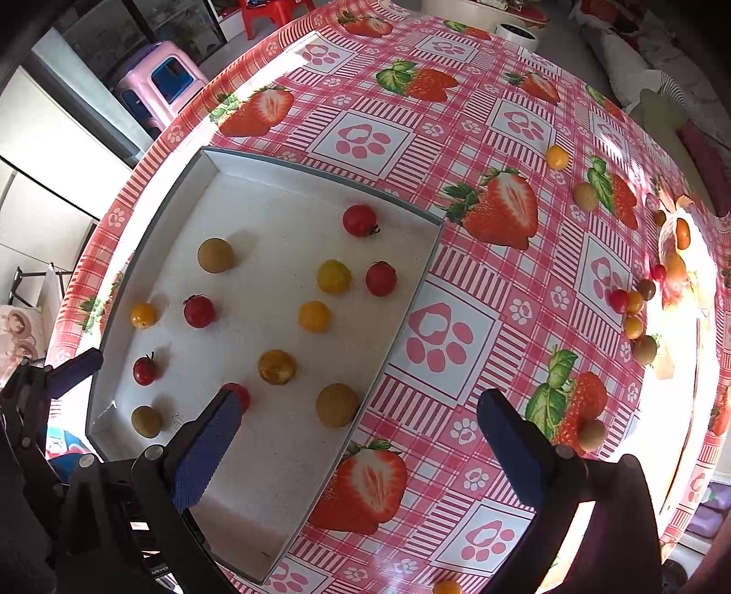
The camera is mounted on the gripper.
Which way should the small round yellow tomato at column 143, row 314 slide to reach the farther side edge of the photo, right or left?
right
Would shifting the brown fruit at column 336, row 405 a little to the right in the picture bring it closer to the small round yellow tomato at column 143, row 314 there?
no
